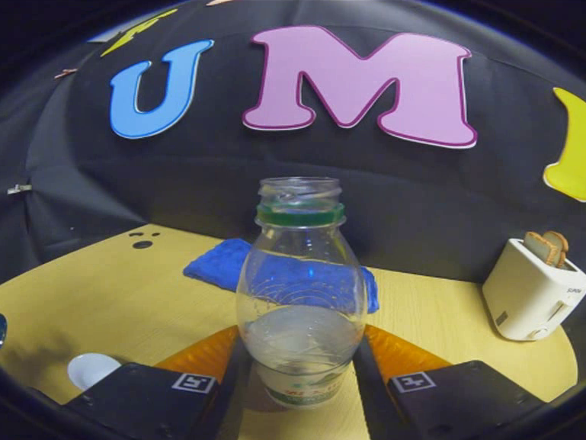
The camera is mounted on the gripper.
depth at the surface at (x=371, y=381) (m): 0.067
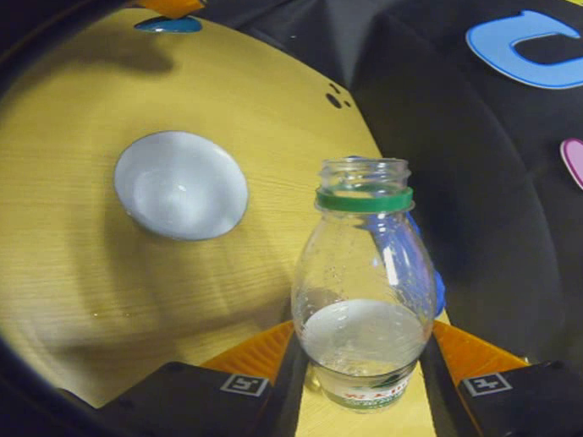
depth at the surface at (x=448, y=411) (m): 0.046
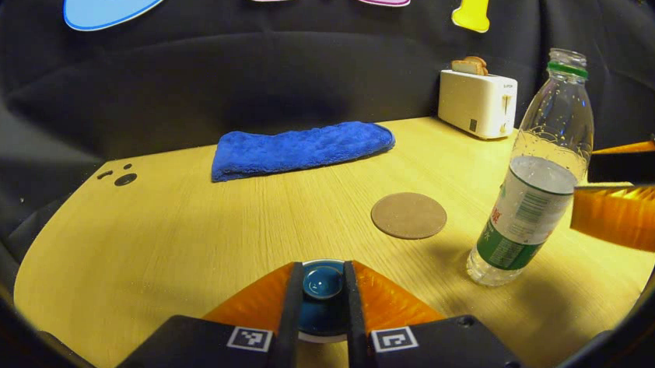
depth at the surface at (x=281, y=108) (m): 0.537
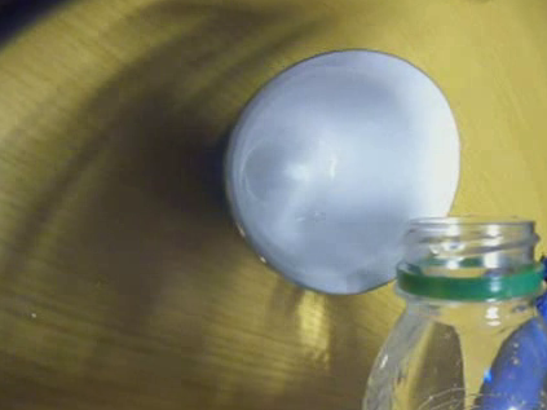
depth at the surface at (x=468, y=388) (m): 0.067
